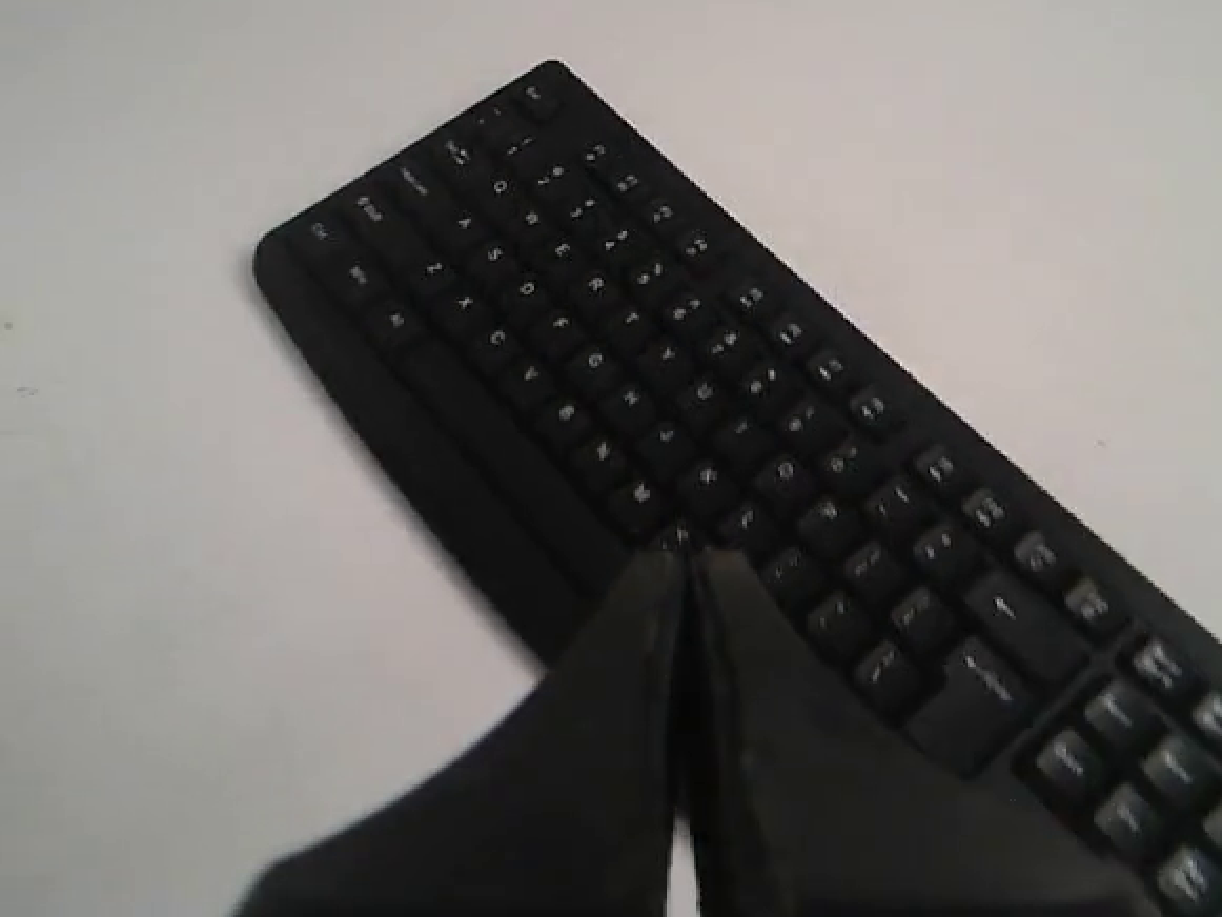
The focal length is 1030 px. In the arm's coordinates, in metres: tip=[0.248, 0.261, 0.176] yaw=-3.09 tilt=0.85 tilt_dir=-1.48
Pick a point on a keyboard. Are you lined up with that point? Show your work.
Keyboard: at (634, 348)
Where the gripper would land if lowered straight down: (689, 837)
Gap right in the picture ≈ -0.018 m
Gap up in the picture ≈ 0.148 m
Picture right, in the arm's axes = (cos(yaw), sin(yaw)) = (cos(-3.09), sin(-3.09)) = (-0.999, -0.052)
Picture up, in the arm's axes = (-sin(yaw), cos(yaw)) = (0.052, -0.999)
Move = gap right × picture right + gap up × picture up = -0.018 × (-0.999, -0.052) + 0.148 × (0.052, -0.999) = (0.026, -0.147) m
Target = tip + move = (0.248, 0.261) + (0.026, -0.147) = (0.274, 0.114) m
Length of the move = √(0.026² + (-0.147)²) = 0.149 m
Lined up (within 0.02 m)? 0.149 ≥ 0.02, so no
